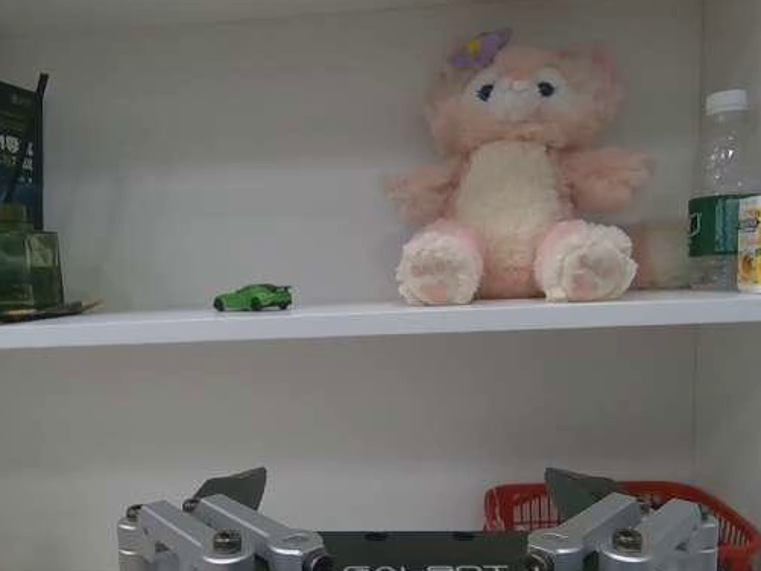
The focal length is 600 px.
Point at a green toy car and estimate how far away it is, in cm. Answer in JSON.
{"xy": [254, 295], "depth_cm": 53.7}
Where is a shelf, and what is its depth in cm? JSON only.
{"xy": [345, 324], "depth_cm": 47.1}
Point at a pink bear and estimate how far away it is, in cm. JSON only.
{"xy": [514, 175], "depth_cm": 55.4}
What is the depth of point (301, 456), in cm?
73.4
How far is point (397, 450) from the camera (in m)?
0.725
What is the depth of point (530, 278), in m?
0.546
